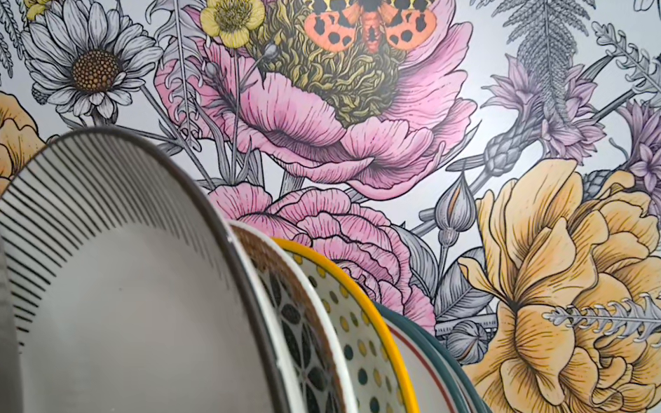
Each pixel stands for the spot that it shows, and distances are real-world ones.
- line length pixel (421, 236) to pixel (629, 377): 12.1 inches.
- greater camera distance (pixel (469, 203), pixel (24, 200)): Pixel (469, 203).
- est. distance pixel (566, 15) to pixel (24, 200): 20.7 inches.
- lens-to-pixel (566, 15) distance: 20.0 inches.
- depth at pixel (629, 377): 22.6 inches.
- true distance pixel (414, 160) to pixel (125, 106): 12.1 inches.
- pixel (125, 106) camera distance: 18.8 inches.
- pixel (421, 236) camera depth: 20.8 inches.
